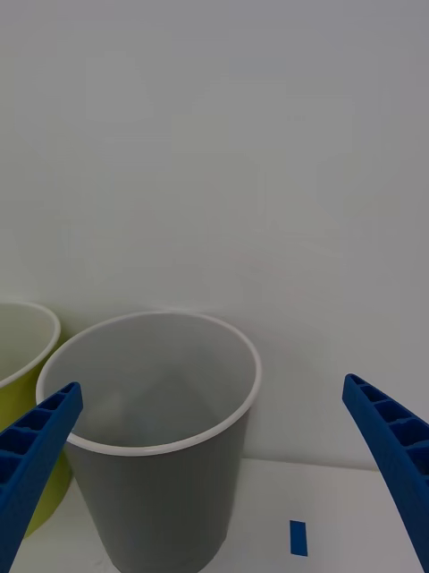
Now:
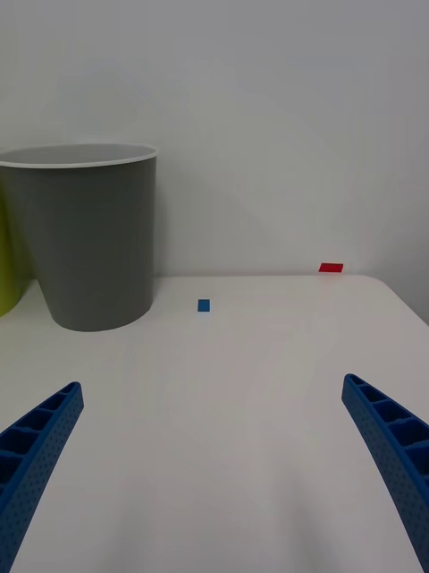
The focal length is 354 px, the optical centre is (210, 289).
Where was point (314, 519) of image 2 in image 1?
out of view
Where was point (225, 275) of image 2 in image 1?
[322, 462]
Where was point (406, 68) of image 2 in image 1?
out of view
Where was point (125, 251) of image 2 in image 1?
[206, 509]
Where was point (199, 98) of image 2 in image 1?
[315, 273]
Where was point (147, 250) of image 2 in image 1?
[232, 485]
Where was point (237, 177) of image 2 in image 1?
[354, 362]
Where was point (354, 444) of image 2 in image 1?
out of view
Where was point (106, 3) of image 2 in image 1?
[205, 165]
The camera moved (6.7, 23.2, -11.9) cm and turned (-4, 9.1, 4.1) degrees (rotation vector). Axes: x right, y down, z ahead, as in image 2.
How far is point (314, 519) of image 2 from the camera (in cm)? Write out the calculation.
Same point in image 1: out of view, so can't triangulate
Depth by eye: about 27.4 cm
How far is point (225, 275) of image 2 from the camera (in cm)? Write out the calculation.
Same point in image 1: (322, 462)
Lens distortion: small
With the camera's turn undone = (322, 462) rotated by (4, -9.1, -4.1) degrees = (271, 421)
Disparity in y = 421 - 275 = 146 px
Pixels from centre = 421 - 289 = 132 px
Depth = (focal length * move down - pixels from centre * move ahead) / disparity = (354 * 23.2 - 132 * (-11.9)) / 146 = (8212.8 - (-1570.8)) / 146 = 9783.6 / 146 = 67.0 cm
